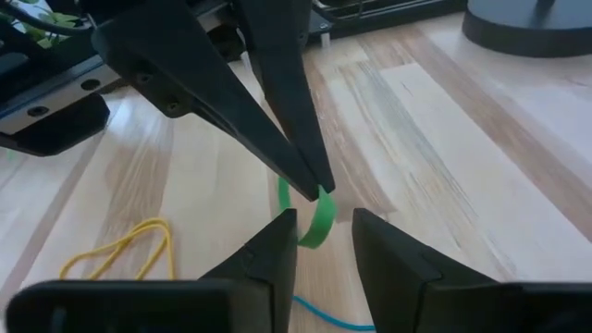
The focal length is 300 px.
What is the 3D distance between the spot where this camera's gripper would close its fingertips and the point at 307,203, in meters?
0.106

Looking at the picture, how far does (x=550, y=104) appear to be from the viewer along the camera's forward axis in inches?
9.73

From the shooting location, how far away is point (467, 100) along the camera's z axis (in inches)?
10.61

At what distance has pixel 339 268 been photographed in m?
0.178

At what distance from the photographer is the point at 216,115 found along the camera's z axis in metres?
0.100

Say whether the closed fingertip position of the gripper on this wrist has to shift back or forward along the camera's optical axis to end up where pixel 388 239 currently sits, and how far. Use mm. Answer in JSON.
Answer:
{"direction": "back", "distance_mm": 29}

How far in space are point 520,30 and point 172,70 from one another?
343mm

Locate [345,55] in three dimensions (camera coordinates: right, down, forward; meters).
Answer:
(0.060, -0.139, 0.369)

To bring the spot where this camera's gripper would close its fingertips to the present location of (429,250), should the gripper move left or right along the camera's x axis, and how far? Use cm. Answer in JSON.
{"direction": "right", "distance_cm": 2.2}

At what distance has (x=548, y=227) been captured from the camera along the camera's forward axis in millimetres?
174

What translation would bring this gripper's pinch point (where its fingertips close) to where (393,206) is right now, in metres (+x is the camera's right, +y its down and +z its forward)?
(0.054, 0.007, 0.093)

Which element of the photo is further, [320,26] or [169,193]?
[320,26]

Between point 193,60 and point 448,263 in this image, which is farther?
point 193,60

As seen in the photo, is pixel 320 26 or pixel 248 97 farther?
pixel 320 26

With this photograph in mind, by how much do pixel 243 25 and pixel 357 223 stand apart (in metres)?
0.075

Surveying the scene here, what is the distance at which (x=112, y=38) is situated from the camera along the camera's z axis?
85 millimetres

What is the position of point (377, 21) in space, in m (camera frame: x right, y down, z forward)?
(0.109, -0.196, 0.402)

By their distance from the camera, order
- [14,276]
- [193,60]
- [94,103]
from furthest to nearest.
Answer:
[14,276] → [94,103] → [193,60]

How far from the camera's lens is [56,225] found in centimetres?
24.1

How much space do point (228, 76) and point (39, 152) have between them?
0.093m

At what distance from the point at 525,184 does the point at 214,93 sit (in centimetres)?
20.7

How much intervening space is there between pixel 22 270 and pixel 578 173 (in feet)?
1.272

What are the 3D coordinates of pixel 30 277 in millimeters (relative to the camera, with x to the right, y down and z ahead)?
(-186, 76, 209)

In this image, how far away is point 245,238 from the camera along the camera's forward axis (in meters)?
0.204

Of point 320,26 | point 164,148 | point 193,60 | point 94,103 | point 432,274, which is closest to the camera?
point 432,274

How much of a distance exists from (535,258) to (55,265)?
306 millimetres

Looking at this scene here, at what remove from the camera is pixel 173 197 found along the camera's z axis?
0.243m
